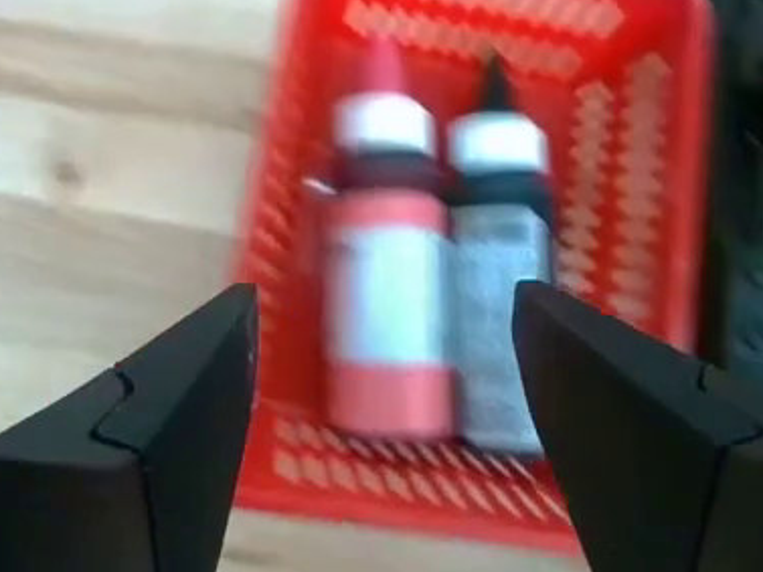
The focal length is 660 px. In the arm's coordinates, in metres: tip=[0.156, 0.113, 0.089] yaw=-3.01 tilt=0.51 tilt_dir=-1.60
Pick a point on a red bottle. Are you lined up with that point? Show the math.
Red bottle: pixel (381, 259)
Going straight down, the gripper lands at: (356, 311)
Offset right in the image ~ 0.007 m
Offset up in the image ~ 0.014 m
Image right, in the arm's axes = (cos(yaw), sin(yaw)) = (cos(-3.01), sin(-3.01)) = (-0.991, -0.131)
Image up, in the arm's axes = (-sin(yaw), cos(yaw)) = (0.131, -0.991)
Move = offset right * image right + offset up * image up = 0.007 * (-0.991, -0.131) + 0.014 * (0.131, -0.991) = (-0.005, -0.015) m
Goal = tip + move = (0.156, 0.113) + (-0.005, -0.015) = (0.151, 0.098) m
Length of the move = sqrt((-0.005)**2 + (-0.015)**2) = 0.016 m
Lined up (within 0.02 m)? 0.016 < 0.02, so yes
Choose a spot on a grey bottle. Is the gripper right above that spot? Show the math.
Grey bottle: pixel (498, 259)
Going straight down, the gripper lands at: (356, 311)
Offset right in the image ~ 0.041 m
Offset up in the image ~ 0.015 m
Image right, in the arm's axes = (cos(yaw), sin(yaw)) = (cos(-3.01), sin(-3.01)) = (-0.991, -0.131)
Image up, in the arm's axes = (-sin(yaw), cos(yaw)) = (0.131, -0.991)
Move = offset right * image right + offset up * image up = 0.041 * (-0.991, -0.131) + 0.015 * (0.131, -0.991) = (-0.039, -0.020) m
Goal = tip + move = (0.156, 0.113) + (-0.039, -0.020) = (0.117, 0.093) m
Length of the move = sqrt((-0.039)**2 + (-0.020)**2) = 0.044 m
Lined up (within 0.02 m)? 0.044 >= 0.02, so no
